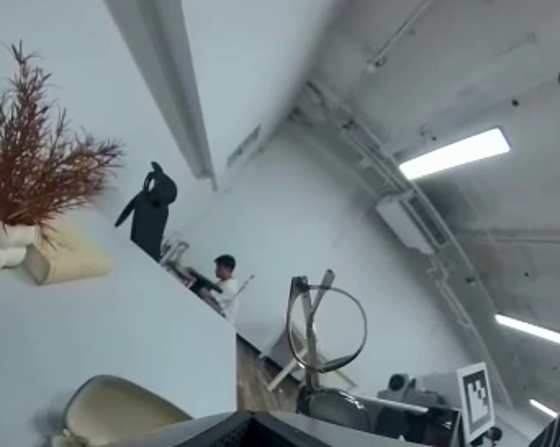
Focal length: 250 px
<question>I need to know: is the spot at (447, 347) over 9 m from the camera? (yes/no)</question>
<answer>No.</answer>
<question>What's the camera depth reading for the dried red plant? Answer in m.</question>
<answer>0.23 m.</answer>
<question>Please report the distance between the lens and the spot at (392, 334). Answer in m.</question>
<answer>3.89 m.</answer>
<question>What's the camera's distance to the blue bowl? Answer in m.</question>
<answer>No blue bowl visible.</answer>
